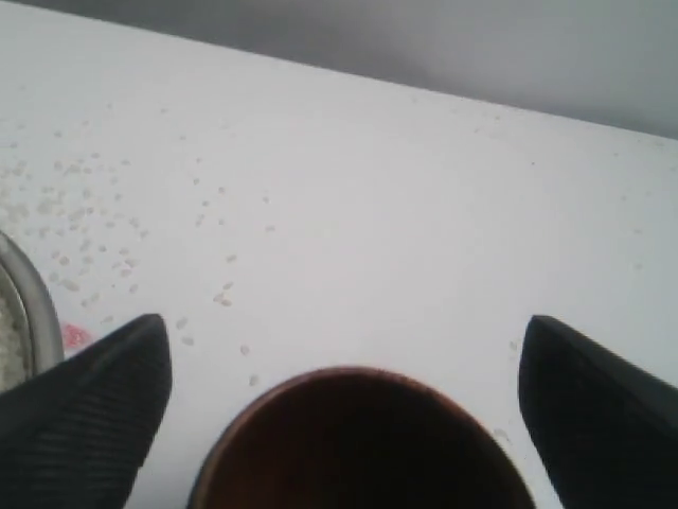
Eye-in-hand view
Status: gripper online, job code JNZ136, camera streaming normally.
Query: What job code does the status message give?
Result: The job code is JNZ136.
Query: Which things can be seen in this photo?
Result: In view are a white surface, scattered small grains, a brown round object with a rim, part of a silvery round container, a small reddish patch and two black gripper fingers.
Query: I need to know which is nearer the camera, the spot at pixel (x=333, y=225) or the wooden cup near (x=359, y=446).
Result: wooden cup near (x=359, y=446)
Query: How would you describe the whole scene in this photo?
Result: A white surface has small pale grains scattered over it, mostly towards the left. A dark brown round object with a reddish-brown rim sits at the bottom between two black gripper fingers, and part of a silvery round container shows at the left edge. The area beyond the white surface is a blurry grey.
